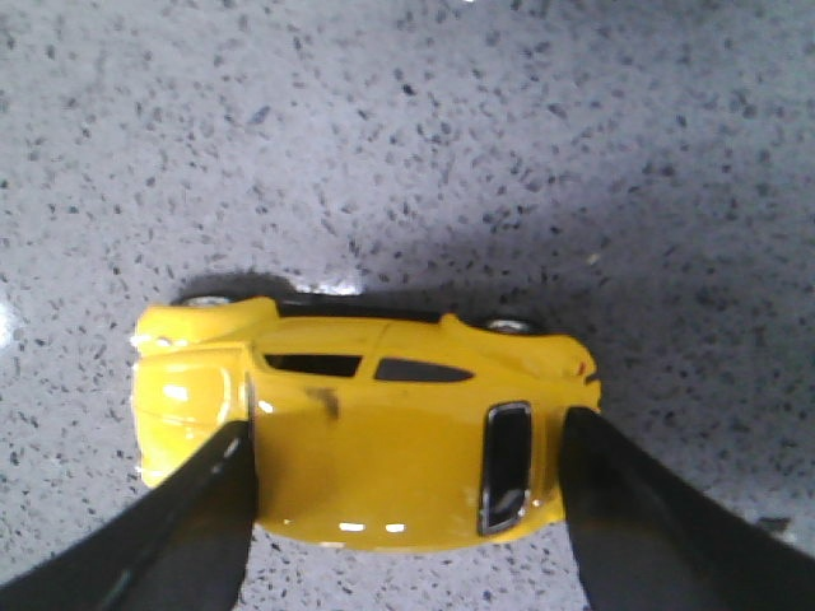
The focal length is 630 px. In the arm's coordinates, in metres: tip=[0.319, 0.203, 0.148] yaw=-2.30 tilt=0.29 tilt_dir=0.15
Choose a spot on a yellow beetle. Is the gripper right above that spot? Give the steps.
Yellow beetle: at (405, 433)
Where the gripper would land: (419, 462)
Error right in the picture ≈ -0.001 m
Error up in the picture ≈ 0.009 m
Picture right, in the arm's axes = (cos(yaw), sin(yaw)) = (cos(-2.30), sin(-2.30)) = (-0.666, -0.746)
Picture up, in the arm's axes = (-sin(yaw), cos(yaw)) = (0.746, -0.666)
Move = error right × picture right + error up × picture up = -0.001 × (-0.666, -0.746) + 0.009 × (0.746, -0.666) = (0.007, -0.005) m
Goal = tip + move = (0.319, 0.203) + (0.007, -0.005) = (0.326, 0.198) m
Distance to move = √(0.007² + (-0.005)²) = 0.009 m
Lined up (within 0.02 m)? 0.009 < 0.02, so yes
